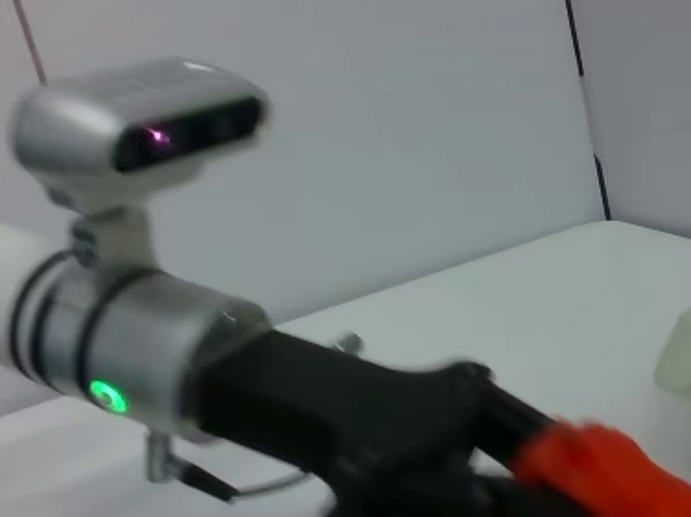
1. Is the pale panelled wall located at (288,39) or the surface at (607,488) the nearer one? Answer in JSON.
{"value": "surface at (607,488)"}
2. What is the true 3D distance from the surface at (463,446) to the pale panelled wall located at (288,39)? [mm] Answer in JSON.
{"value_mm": 505}
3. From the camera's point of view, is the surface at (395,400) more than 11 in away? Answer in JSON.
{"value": true}
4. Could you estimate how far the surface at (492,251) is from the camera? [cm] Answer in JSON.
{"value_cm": 90.3}
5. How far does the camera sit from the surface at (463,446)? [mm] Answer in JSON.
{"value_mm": 378}
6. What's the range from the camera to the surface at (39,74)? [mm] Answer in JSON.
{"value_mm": 783}
